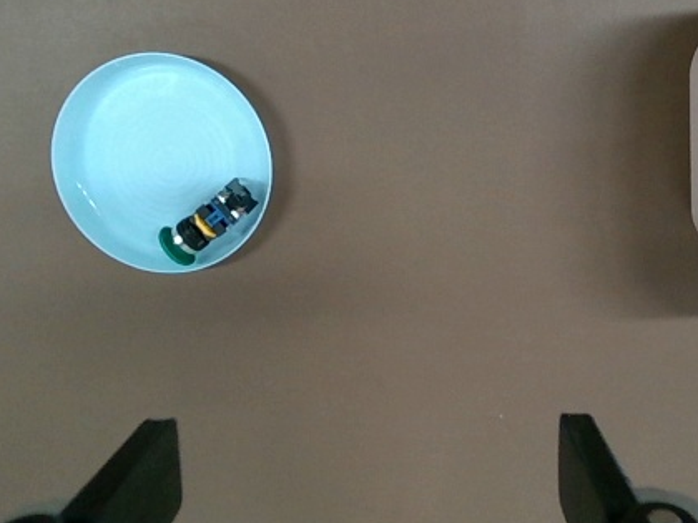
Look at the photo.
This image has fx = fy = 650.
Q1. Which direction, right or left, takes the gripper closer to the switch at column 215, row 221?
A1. Left.

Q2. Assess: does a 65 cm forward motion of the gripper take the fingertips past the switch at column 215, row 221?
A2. Yes.

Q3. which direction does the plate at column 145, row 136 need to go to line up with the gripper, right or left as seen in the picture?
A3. Right.

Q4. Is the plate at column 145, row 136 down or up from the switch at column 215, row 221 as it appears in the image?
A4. Up.

